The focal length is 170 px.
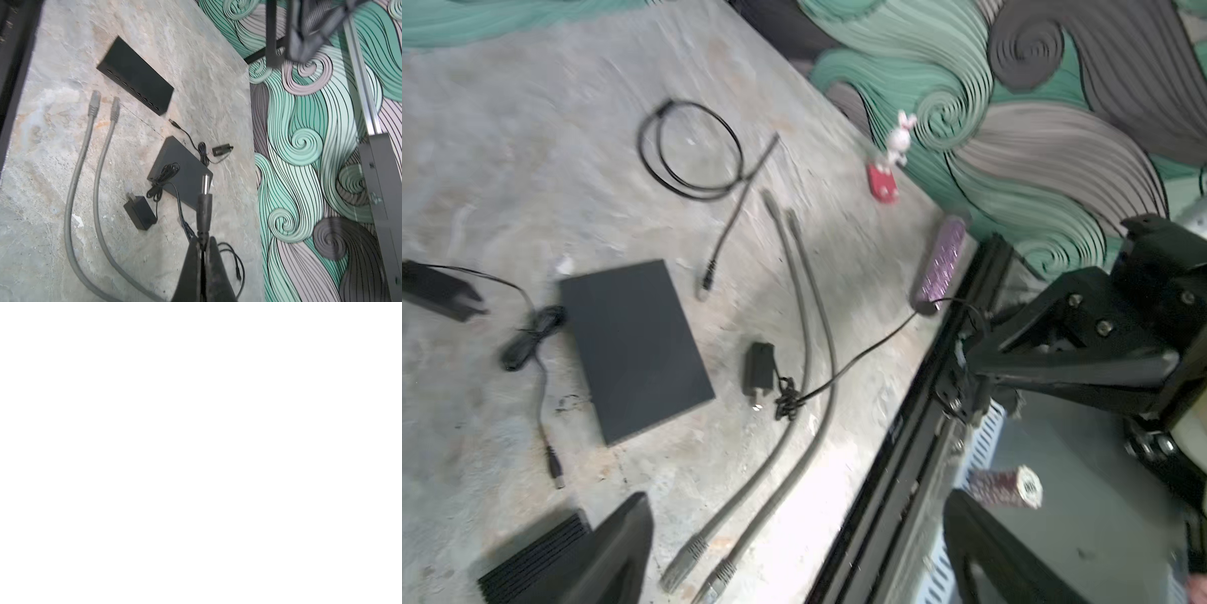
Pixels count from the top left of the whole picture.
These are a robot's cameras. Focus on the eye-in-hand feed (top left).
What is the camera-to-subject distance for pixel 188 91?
1.549ft

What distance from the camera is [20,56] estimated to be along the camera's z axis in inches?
9.02

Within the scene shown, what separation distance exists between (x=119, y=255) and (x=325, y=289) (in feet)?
2.13

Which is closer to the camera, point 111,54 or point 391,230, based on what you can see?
point 111,54

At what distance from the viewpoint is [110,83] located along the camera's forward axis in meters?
0.31

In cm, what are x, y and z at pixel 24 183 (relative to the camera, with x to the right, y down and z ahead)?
(-21.9, 3.8, 21.4)

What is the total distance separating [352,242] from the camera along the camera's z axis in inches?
20.65

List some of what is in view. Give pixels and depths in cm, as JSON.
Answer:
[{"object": "flat matte-black switch", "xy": [181, 177], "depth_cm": 37.4}, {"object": "black rubbery barrel plug", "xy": [204, 206], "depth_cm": 9.4}]

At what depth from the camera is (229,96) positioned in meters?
0.65

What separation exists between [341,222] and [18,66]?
0.83m

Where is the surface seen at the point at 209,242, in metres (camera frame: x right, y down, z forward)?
(0.004, 0.043, 0.086)

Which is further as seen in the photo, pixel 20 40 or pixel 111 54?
pixel 111 54

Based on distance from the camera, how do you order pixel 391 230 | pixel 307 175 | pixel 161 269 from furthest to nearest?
pixel 307 175 > pixel 391 230 > pixel 161 269

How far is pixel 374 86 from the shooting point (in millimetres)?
539

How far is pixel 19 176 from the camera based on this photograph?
212mm

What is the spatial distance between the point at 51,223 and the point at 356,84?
2.759ft

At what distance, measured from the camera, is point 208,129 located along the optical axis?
1.702 ft

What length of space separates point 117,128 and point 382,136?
0.60m
